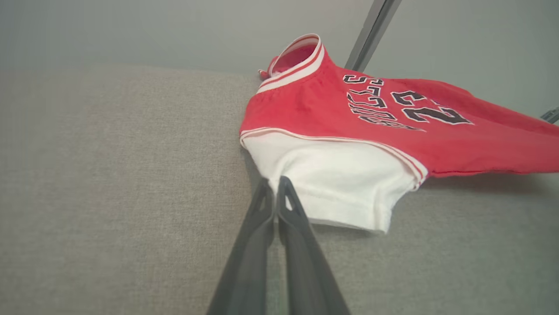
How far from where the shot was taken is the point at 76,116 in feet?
0.601

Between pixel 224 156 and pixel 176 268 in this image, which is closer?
pixel 176 268

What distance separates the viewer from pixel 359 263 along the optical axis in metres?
0.154

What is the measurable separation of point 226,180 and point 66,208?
10.6cm

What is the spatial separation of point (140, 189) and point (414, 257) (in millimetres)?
215

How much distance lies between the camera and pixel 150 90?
22.7 cm

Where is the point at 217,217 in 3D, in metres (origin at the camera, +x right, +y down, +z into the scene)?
(-0.044, 0.036, 0.154)

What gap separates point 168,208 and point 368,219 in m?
0.137

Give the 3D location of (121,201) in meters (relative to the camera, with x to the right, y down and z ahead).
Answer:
(-0.109, 0.023, 0.146)

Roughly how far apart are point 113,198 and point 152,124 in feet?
0.259

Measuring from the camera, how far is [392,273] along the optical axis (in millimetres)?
156

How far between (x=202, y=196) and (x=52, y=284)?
95mm

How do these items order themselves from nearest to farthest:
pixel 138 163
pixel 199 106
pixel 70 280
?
pixel 70 280
pixel 138 163
pixel 199 106

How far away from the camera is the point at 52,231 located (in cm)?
12.5

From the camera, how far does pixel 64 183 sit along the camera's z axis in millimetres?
145

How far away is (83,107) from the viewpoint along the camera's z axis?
0.192m

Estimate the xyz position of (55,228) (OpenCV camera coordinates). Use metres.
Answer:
(-0.140, 0.038, 0.127)

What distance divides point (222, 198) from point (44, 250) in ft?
0.355

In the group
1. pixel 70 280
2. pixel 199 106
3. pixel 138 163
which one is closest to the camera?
pixel 70 280

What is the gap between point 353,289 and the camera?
144 mm

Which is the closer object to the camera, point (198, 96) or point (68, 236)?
point (68, 236)

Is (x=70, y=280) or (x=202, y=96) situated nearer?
(x=70, y=280)

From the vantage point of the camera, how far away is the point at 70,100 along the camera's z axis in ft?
0.636
